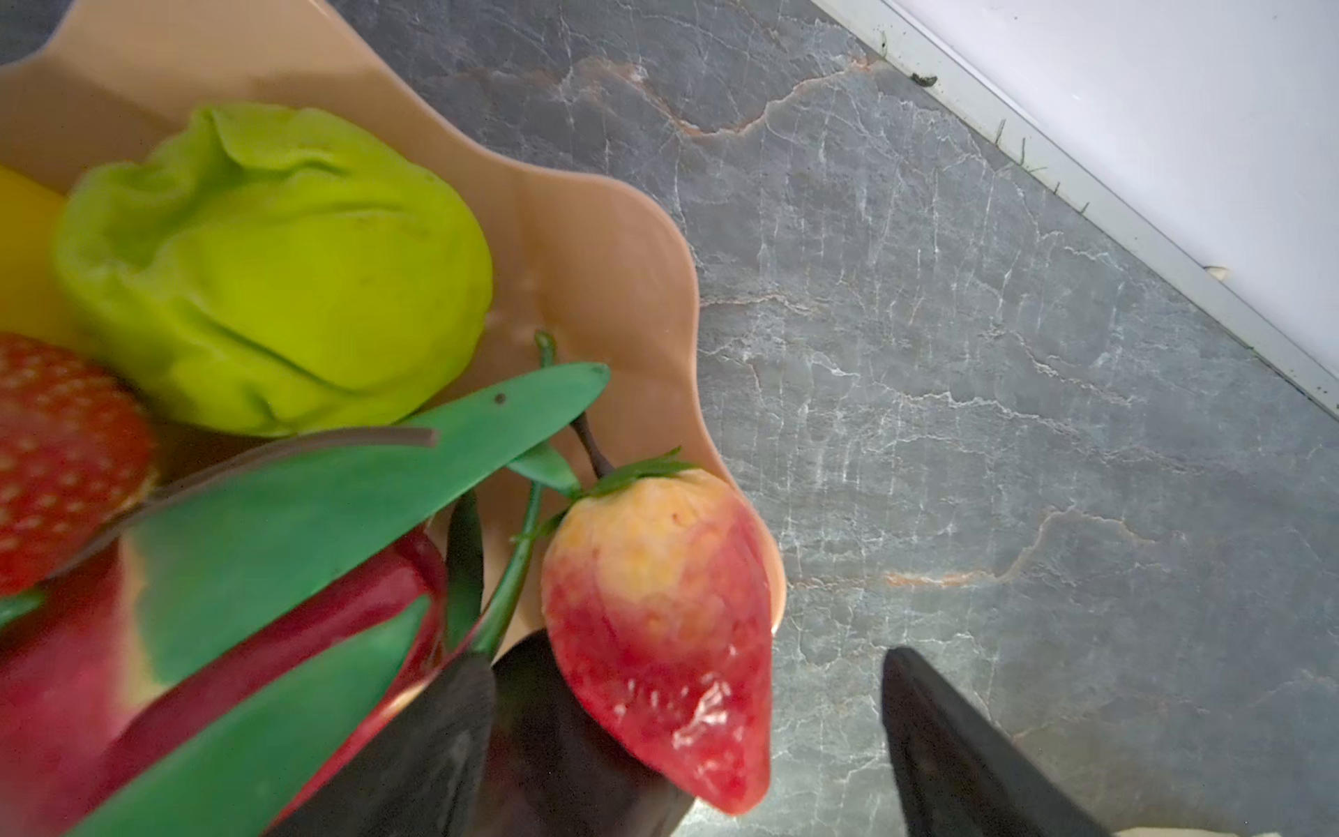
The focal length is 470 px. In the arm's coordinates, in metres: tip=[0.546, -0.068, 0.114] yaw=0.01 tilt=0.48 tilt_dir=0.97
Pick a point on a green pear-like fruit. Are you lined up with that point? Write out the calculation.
Green pear-like fruit: pixel (276, 266)
Where the gripper would land: (673, 684)
Gap right in the picture: about -0.064 m
Gap up in the picture: about 0.075 m
Picture right, in the arm's axes = (cos(yaw), sin(yaw)) = (cos(0.01), sin(0.01)) = (1.000, 0.010)
Picture up, in the arm's axes = (-sin(yaw), cos(yaw)) = (-0.010, 1.000)
Move = gap right * picture right + gap up * picture up = -0.064 * (1.000, 0.010) + 0.075 * (-0.010, 1.000) = (-0.065, 0.074) m
Goal = tip + move = (0.546, -0.068) + (-0.065, 0.074) = (0.481, 0.006) m
Distance to move = sqrt((-0.065)^2 + 0.074^2) = 0.098 m
Lined up (within 0.02 m)? 0.098 >= 0.02, so no
